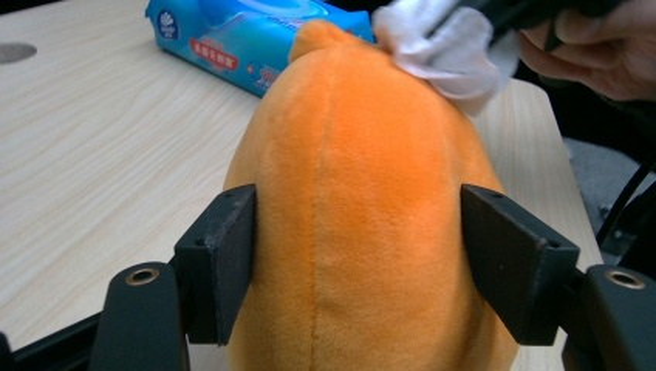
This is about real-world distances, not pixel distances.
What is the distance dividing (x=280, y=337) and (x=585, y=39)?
0.542ft

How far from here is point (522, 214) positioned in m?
0.08

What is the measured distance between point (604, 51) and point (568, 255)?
16.5 centimetres

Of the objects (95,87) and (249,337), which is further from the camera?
(95,87)

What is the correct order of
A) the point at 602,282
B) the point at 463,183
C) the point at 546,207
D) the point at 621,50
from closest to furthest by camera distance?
the point at 602,282, the point at 463,183, the point at 621,50, the point at 546,207

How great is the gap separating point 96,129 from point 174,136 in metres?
0.06

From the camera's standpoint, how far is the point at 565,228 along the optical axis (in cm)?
22.9

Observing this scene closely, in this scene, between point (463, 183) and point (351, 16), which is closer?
point (463, 183)

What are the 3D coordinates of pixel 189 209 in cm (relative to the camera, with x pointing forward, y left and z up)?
(20.2, 8.3, -1.4)

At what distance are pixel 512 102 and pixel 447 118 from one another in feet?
1.04

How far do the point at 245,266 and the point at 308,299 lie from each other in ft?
0.06

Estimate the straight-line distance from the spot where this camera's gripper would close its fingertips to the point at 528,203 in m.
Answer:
0.19

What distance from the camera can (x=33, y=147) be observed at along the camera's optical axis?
0.23m

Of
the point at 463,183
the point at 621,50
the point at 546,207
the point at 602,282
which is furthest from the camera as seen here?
the point at 546,207

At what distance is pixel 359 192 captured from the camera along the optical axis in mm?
78

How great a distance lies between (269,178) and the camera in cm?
8.4

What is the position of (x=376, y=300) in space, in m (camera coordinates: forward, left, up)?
(0.072, -0.010, -0.025)

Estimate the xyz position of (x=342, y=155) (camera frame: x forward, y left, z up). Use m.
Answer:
(0.080, -0.003, 0.007)

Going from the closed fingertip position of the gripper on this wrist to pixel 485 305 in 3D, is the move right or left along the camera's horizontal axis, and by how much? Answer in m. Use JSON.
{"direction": "right", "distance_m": 0.030}

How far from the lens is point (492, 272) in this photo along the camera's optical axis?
0.08 m

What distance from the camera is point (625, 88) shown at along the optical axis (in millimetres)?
195

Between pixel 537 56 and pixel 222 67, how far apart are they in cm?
24.6

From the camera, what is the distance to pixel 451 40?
113 mm

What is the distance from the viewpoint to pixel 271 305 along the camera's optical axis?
7.6 cm

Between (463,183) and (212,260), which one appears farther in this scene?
(463,183)

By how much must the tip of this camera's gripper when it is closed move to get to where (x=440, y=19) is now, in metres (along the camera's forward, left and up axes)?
(0.001, -0.029, 0.064)

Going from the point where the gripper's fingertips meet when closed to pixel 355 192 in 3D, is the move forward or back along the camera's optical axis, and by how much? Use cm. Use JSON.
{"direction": "back", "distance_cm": 3.5}
